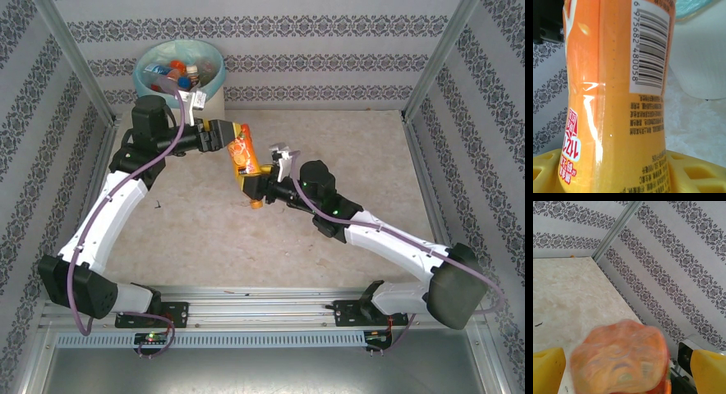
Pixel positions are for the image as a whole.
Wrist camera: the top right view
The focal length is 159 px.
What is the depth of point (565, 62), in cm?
63.6
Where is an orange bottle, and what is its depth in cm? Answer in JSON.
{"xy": [618, 100], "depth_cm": 5.7}
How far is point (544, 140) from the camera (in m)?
0.668
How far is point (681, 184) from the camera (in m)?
0.064
